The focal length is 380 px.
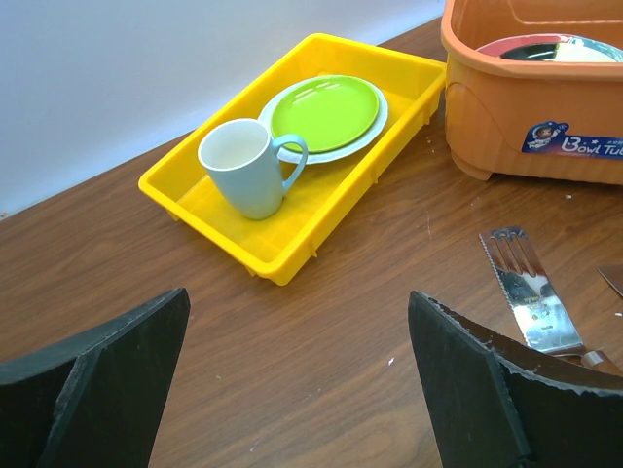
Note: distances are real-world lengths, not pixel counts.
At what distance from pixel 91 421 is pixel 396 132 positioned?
1.374 ft

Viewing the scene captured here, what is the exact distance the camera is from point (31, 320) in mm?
463

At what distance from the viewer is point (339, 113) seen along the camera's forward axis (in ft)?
1.677

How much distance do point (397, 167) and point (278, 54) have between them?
30.6cm

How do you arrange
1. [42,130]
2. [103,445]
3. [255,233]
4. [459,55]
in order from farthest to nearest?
[42,130] > [255,233] > [459,55] > [103,445]

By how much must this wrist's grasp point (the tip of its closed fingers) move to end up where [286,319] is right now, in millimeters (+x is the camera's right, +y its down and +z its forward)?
(-25, 63, 255)

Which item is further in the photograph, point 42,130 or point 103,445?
point 42,130

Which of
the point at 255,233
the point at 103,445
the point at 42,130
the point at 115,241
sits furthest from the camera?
the point at 42,130

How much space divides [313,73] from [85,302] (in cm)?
47.4

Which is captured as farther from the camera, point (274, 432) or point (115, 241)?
point (115, 241)

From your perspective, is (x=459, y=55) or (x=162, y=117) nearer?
(x=459, y=55)

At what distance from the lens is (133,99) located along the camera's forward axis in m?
0.579

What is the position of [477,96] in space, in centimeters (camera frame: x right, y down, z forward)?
(15.2, -13.4, 35.9)

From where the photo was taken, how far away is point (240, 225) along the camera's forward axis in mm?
482

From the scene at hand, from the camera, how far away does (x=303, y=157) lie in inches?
17.26

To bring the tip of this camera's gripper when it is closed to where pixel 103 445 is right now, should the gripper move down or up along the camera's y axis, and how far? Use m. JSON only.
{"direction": "down", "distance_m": 0.025}

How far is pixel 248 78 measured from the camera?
638mm

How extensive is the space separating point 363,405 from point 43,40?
0.580 meters

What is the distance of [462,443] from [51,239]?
24.05 inches

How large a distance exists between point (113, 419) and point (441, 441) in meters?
0.090

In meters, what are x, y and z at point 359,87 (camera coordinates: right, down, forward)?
(0.058, -0.208, 0.527)

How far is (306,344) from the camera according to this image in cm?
38.4

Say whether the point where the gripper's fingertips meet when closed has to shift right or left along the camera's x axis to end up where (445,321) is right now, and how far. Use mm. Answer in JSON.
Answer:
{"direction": "right", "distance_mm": 45}

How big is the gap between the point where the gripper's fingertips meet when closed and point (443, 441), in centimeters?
6.9

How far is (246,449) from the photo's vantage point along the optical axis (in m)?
0.340

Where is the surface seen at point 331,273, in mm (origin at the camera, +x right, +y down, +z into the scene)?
(15, 40, 425)

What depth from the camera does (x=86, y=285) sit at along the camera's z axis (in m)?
0.478
